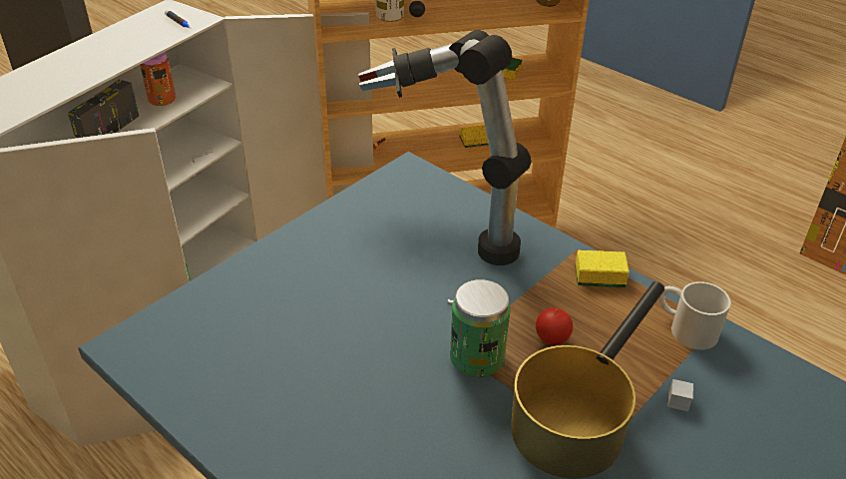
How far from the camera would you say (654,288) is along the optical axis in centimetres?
130.7

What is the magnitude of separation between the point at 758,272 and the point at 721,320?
1547 millimetres

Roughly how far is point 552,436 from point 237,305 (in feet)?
1.975

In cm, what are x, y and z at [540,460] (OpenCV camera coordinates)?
(16.5, 31.2, 118.1)

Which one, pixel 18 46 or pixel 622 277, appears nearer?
pixel 622 277

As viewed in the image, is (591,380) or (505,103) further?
(505,103)

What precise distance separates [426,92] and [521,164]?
3.128 feet

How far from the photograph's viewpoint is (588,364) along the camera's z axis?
126.1cm

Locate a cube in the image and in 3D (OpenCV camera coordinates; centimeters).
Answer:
[680, 395], at (38.9, 23.6, 126.2)

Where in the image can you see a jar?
(479, 327)

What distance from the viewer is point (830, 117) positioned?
3.517 metres

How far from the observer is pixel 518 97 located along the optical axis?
2.301 m

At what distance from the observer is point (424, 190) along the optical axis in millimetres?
1706

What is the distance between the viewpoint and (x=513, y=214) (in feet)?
4.858

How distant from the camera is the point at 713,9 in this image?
3.339 metres

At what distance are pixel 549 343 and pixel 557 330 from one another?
0.034m

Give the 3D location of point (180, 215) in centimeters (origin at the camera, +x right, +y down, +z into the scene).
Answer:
(-68.5, -6.9, 235.8)

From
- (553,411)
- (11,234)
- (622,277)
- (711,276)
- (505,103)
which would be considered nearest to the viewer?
(553,411)

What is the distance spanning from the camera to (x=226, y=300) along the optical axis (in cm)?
145.1
